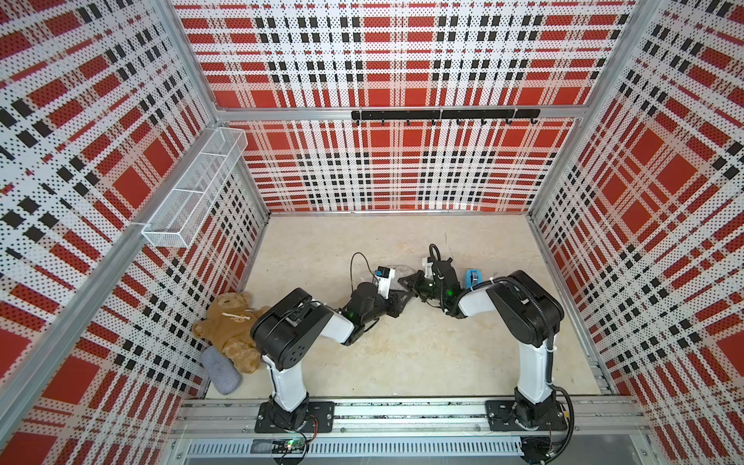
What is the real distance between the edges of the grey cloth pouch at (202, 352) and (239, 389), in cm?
16.4
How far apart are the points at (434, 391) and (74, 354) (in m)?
0.777
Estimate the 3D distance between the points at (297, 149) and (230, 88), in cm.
26.3
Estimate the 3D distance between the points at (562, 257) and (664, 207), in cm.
42.2
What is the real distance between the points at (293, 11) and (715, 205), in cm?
105.0
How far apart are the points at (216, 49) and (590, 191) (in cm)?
121.2
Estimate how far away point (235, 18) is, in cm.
73.6
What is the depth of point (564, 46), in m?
0.787
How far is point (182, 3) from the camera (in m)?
0.714
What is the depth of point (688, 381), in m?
0.640
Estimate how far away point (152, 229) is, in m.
0.639
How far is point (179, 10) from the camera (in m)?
0.724
